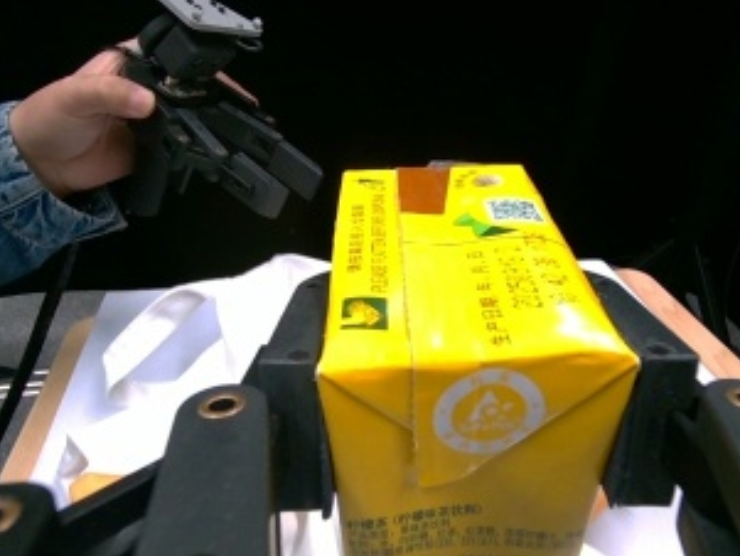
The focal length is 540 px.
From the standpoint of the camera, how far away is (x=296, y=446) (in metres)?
0.074

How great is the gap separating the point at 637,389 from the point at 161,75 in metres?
0.363

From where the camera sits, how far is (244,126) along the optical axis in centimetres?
38.6

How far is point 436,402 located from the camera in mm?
67

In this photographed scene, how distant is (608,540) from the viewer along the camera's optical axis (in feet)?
1.024

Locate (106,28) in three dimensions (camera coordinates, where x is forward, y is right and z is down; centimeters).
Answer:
(92.0, -44.0, -42.0)

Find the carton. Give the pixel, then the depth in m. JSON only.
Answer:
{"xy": [465, 385], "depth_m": 0.066}

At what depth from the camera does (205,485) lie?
53 millimetres

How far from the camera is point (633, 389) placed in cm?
7.0

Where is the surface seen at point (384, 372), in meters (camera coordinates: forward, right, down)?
(0.064, 0.002, 0.011)

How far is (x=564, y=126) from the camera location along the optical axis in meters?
1.201

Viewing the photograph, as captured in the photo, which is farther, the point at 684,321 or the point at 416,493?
the point at 684,321

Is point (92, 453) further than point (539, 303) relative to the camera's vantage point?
Yes

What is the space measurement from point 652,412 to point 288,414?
0.049 meters

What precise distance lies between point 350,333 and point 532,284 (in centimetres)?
2.8

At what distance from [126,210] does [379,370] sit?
1.328 ft

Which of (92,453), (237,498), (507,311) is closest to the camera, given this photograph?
(237,498)

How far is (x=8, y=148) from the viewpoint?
35.6 centimetres
